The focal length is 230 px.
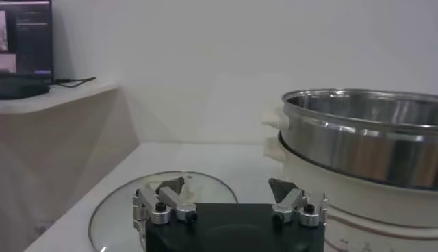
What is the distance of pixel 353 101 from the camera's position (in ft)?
1.558

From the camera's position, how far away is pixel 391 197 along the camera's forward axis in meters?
0.270

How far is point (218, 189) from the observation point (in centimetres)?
53.1

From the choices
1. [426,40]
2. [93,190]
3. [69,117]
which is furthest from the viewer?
[69,117]

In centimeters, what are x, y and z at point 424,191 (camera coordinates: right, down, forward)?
(23.3, 7.3, 25.5)

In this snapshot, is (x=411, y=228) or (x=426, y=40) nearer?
(x=411, y=228)

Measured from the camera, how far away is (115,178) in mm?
591

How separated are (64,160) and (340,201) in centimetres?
93.1

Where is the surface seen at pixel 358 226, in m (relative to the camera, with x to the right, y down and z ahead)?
(0.186, 0.132, 0.298)

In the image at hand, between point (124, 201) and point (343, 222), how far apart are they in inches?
17.00

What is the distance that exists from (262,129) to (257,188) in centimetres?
25.7

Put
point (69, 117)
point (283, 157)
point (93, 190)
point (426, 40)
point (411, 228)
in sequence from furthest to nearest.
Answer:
point (69, 117) > point (426, 40) > point (93, 190) > point (283, 157) > point (411, 228)

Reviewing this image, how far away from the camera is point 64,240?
1.353 ft

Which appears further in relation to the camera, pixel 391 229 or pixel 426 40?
pixel 426 40

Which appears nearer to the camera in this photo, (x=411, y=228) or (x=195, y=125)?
(x=411, y=228)

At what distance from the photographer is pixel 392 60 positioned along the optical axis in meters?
0.638

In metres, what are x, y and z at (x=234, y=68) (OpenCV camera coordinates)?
(0.044, -0.179, 0.696)

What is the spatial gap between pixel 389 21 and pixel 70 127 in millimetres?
1061

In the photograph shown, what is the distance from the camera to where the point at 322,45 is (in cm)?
64.9

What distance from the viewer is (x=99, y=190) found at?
552mm

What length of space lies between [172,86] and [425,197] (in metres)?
0.651

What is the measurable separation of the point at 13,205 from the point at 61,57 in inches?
26.45

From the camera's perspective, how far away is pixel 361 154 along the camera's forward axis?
0.907 ft
